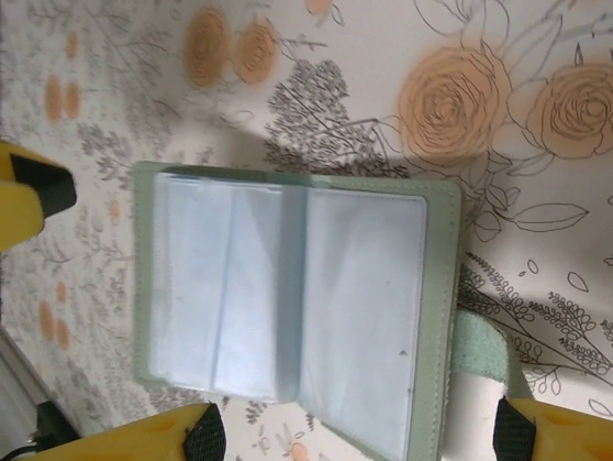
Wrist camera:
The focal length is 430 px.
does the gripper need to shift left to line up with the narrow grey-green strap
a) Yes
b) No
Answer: b
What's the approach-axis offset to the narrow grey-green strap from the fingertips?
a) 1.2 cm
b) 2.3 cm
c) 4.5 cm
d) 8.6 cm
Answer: c
